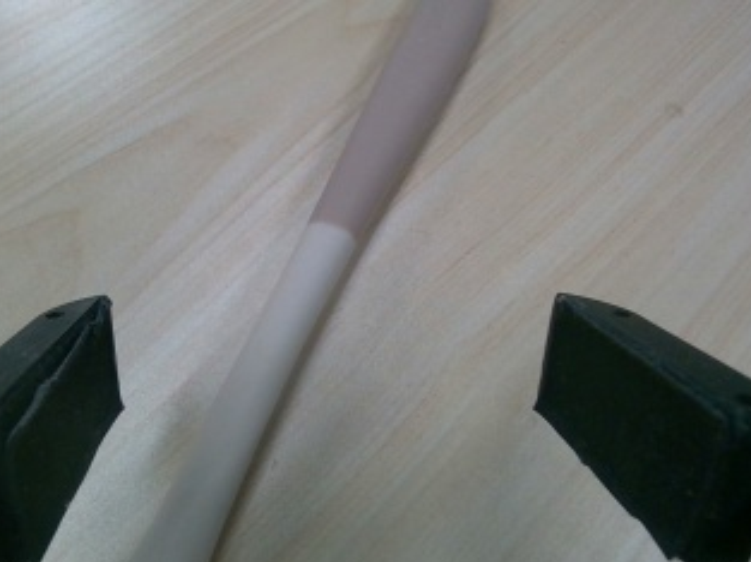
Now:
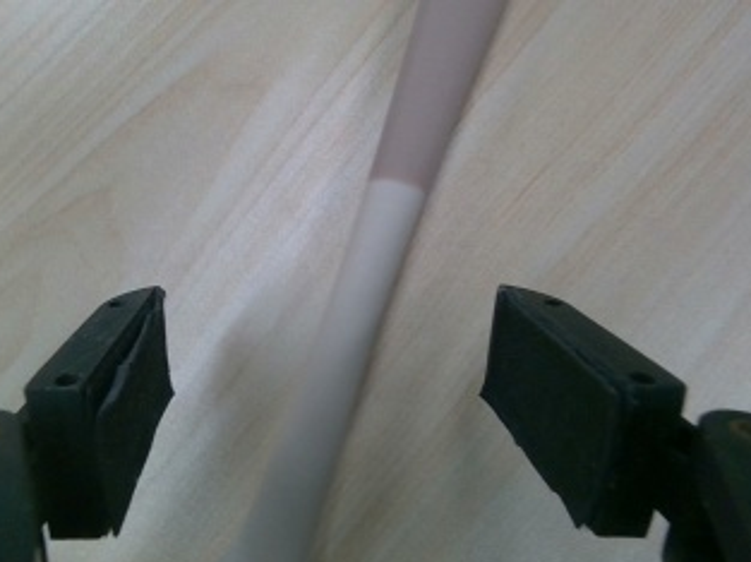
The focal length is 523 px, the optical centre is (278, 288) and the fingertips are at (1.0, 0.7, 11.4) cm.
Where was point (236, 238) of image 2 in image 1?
[190, 270]
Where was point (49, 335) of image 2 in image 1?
out of view
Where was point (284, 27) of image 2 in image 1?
[261, 99]
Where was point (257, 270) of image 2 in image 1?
[206, 301]
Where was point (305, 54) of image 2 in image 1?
[277, 123]
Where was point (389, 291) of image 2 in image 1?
[316, 325]
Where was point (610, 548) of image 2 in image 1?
out of view
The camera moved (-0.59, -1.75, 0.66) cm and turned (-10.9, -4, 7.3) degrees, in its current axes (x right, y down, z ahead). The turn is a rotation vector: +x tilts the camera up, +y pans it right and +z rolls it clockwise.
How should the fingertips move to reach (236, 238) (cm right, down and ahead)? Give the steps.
Same point in image 1: (190, 270)
Lens distortion: small
Corrected for the turn = (190, 270) rotated by (10.9, 4, -7.3) degrees = (218, 179)
Parallax in y = 179 - 238 = -59 px
Pixels from centre = 179 - 288 = -109 px
Depth = (focal length * move down - pixels from centre * move ahead) / parallax = (523 * (-1.75) - (-109) * 0.66) / (-59) = (-915.25 - (-71.94)) / (-59) = -843.31 / (-59) = 14.3 cm
Right of the camera = (x - centre x) * depth / focal length = (236 - 278) * 14.3 / 523 = -1.1 cm
Down from the camera = (y - centre y) * depth / focal length = (238 - 288) * 14.3 / 523 = -1.4 cm
Offset = (right, down, depth) - fingertips = (-1.1, -1.4, 14.3) - (1.0, 0.7, 11.4) = (-2.1, -2.1, 2.9) cm
Between the fingers? no
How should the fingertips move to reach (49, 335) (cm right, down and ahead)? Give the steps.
Same point in image 1: out of view, so can't triangulate
Depth: about 14.3 cm
Right of the camera = (x - centre x) * depth / focal length = (49 - 278) * 14.3 / 523 = -6.3 cm
Down from the camera = (y - centre y) * depth / focal length = (335 - 288) * 14.3 / 523 = 1.3 cm
Offset = (right, down, depth) - fingertips = (-6.3, 1.3, 14.3) - (1.0, 0.7, 11.4) = (-7.3, 0.6, 2.9) cm
Between the fingers? no
